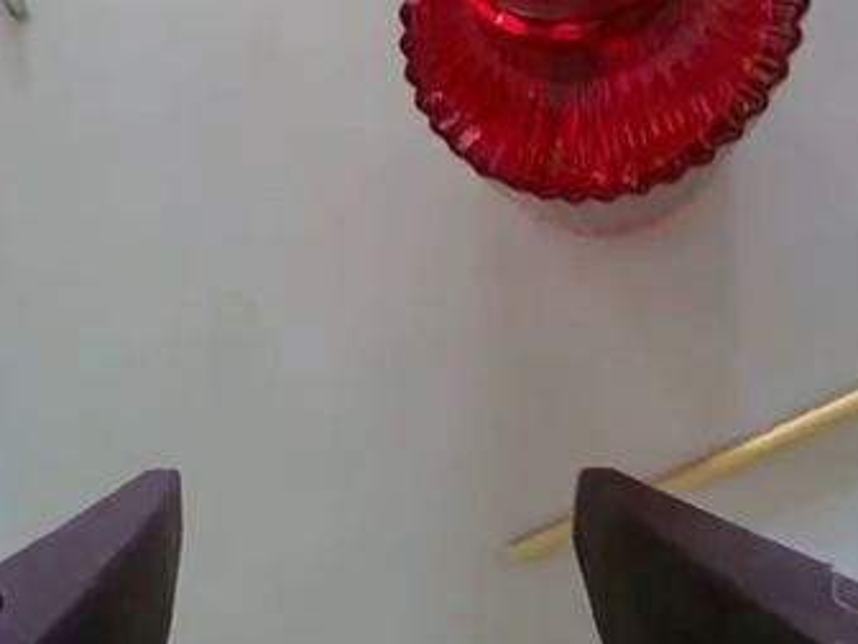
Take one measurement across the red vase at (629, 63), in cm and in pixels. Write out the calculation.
Actual size: about 5.4 cm
Endpoints: (407, 63), (790, 63)
Size in the image = 790 - 407 = 383 px
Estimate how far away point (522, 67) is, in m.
0.111
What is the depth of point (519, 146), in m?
0.124
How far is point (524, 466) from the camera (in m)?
0.222
